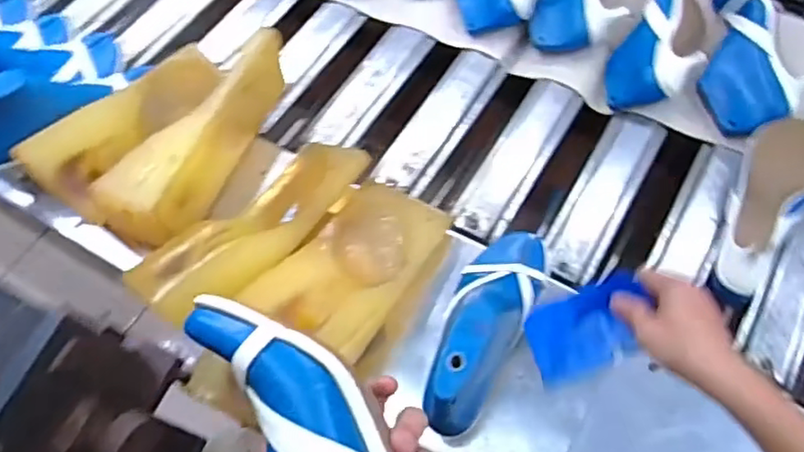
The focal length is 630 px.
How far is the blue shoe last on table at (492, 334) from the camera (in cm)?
70.2
